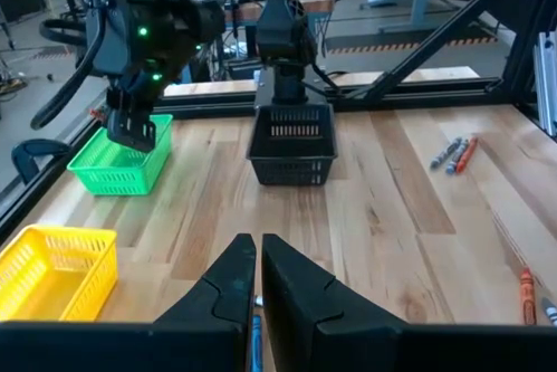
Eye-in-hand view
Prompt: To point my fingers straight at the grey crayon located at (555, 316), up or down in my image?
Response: down

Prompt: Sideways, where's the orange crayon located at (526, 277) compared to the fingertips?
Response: 26.4 centimeters right

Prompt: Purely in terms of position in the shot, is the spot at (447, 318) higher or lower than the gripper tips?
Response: lower

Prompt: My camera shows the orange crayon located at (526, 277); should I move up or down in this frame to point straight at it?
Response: down

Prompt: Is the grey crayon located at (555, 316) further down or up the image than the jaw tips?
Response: down

